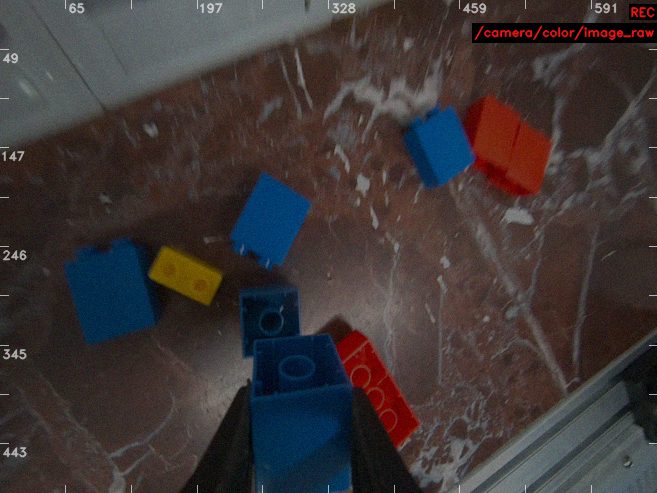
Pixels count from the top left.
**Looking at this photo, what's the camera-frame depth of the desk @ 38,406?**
Approx. 12.8 cm

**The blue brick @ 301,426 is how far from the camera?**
Approx. 8.3 cm

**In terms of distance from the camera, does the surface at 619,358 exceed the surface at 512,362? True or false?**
True

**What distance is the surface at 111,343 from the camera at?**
Approx. 13.8 cm

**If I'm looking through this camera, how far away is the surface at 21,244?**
Approx. 12.3 cm

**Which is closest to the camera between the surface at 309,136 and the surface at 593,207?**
The surface at 309,136

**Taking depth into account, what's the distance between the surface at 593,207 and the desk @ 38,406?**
Approx. 40.7 cm

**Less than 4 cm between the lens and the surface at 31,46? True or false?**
False

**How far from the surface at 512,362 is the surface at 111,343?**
Approx. 27.8 cm

